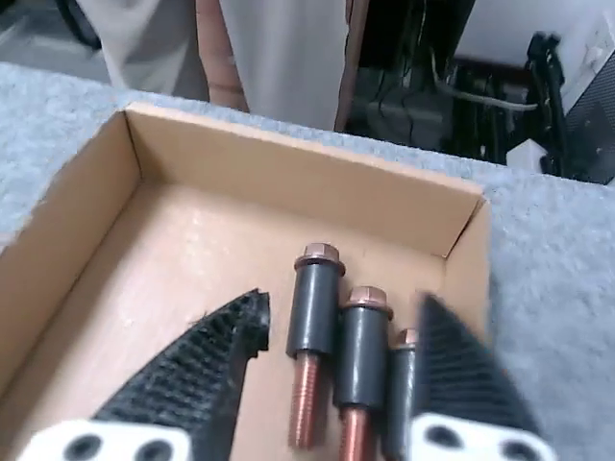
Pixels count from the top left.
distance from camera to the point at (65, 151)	0.20 m.
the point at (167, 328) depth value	0.16 m.
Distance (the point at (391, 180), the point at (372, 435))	0.09 m.
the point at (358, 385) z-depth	0.15 m.
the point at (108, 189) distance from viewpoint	0.18 m.
